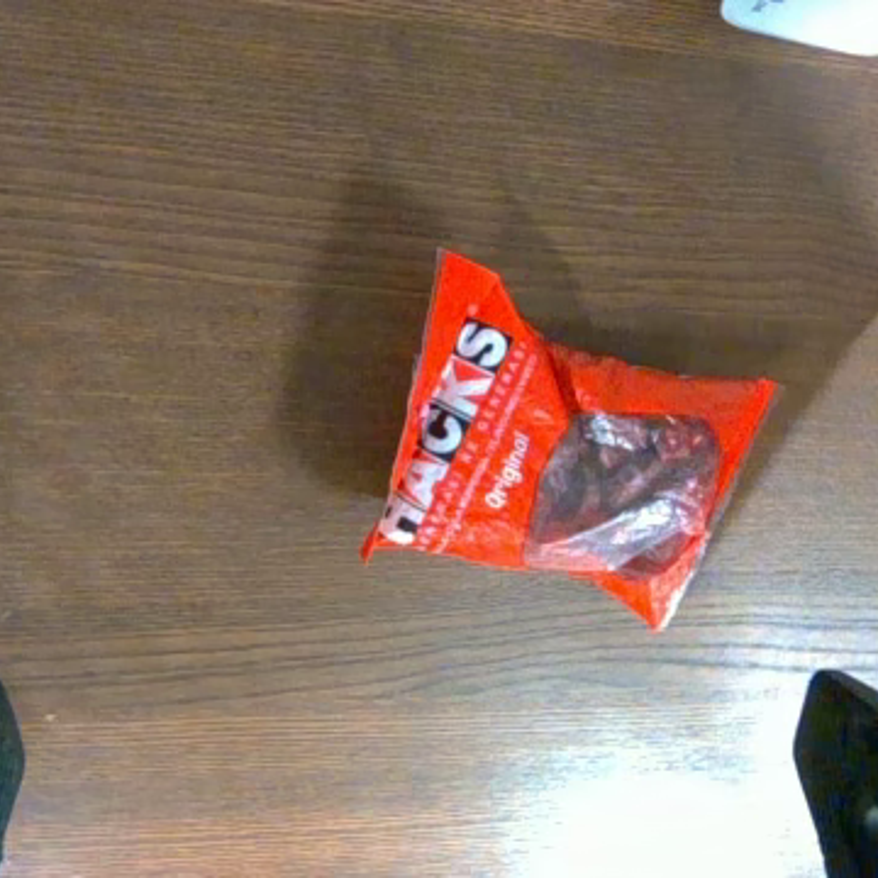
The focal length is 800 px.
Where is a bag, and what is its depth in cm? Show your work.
Position in the image: (571, 452)
Endpoints: (408, 406), (727, 491)
Apparent size = √((727 − 408)² + (491 − 406)²) = 330 px
True size ≈ 13.3 cm
Depth = focal length × true size ÷ apparent size = 800 × 13.3 ÷ 330 = 32.2 cm
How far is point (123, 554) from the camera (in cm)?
31.2
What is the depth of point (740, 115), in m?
0.337
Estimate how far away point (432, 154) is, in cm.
31.5
